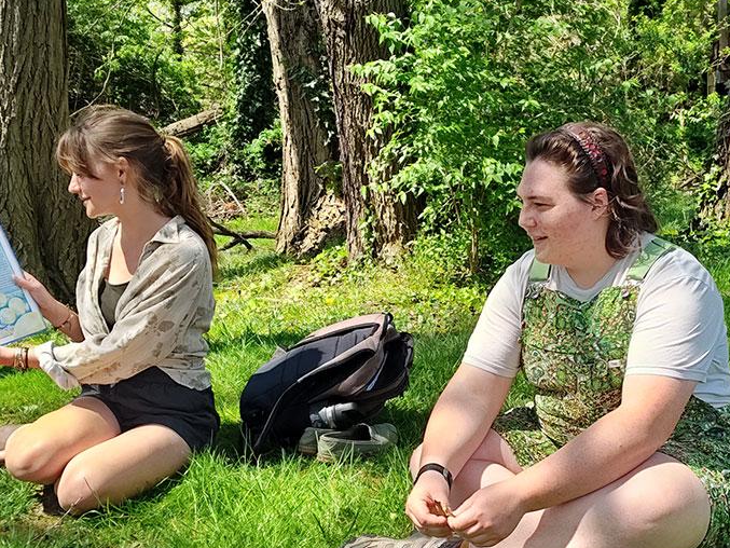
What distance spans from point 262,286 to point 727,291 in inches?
138

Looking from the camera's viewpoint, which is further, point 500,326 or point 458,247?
point 458,247

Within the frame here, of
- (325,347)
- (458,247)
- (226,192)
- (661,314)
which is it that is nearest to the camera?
(661,314)

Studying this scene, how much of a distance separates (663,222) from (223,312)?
169 inches

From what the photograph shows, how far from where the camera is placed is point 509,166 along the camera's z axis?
7.01m

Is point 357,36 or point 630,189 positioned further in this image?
point 357,36

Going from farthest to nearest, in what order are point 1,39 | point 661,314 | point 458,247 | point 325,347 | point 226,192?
point 226,192 → point 458,247 → point 1,39 → point 325,347 → point 661,314

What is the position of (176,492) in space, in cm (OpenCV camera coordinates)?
(-66, 77, 404)

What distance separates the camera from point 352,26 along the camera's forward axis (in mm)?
7888

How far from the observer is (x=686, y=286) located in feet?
10.2

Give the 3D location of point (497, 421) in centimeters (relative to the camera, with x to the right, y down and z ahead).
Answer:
(44, 49, 371)

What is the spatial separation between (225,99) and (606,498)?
14.3 meters

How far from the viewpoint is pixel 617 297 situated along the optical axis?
3212 mm

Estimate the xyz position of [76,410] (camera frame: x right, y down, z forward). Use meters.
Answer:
(-1.06, 0.51, 4.27)

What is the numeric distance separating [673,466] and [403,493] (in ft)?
4.01

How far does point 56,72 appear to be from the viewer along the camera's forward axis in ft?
21.2

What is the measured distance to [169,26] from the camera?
19009 mm

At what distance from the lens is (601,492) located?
299 centimetres

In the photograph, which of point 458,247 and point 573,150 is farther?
point 458,247

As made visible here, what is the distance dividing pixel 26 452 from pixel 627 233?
90.3 inches

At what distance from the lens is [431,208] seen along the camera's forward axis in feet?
25.1

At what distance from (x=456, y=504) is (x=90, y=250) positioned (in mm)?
2010

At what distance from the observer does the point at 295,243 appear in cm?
995
